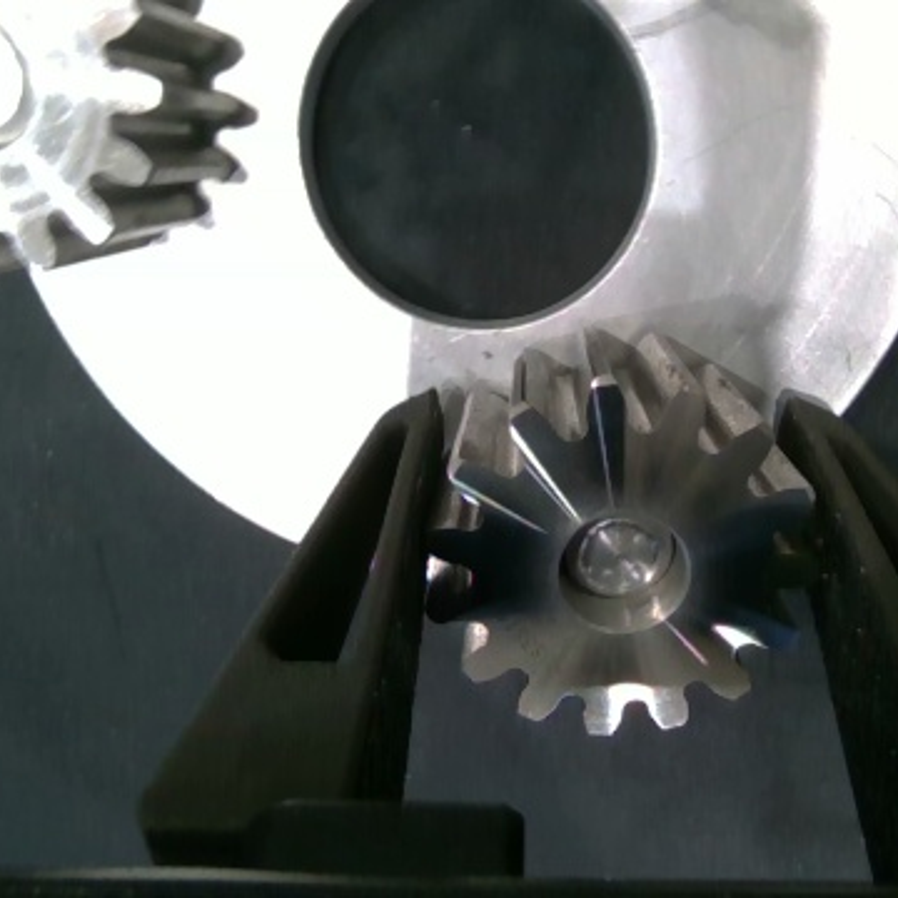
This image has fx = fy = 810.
In the real scene, the round metal plate near [250, 357] and the larger gear near [627, 510] are separated by 67mm, point to point.
From the viewpoint of this photo, the round metal plate is 128mm away.
The larger gear near [627, 510] sits 98mm from the camera.
The real-world width of the larger gear near [627, 510] is close to 43mm.
